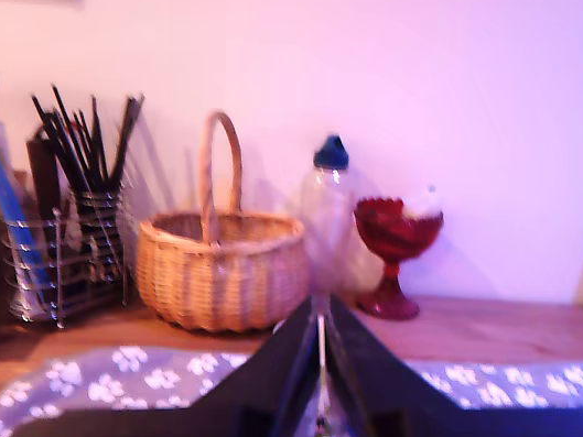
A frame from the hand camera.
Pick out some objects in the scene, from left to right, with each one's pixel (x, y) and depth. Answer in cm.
1. black chopstick: [71, 172], 61.3 cm
2. black chopstick: [78, 175], 62.0 cm
3. metal wire utensil holder: [84, 268], 61.8 cm
4. black chopstick: [95, 163], 64.1 cm
5. black chopstick: [96, 133], 65.5 cm
6. black chopstick: [96, 179], 63.7 cm
7. black chopstick: [133, 107], 67.8 cm
8. wicker basket: [209, 270], 56.5 cm
9. clear plastic bottle: [327, 201], 73.6 cm
10. red glass goblet: [395, 237], 66.2 cm

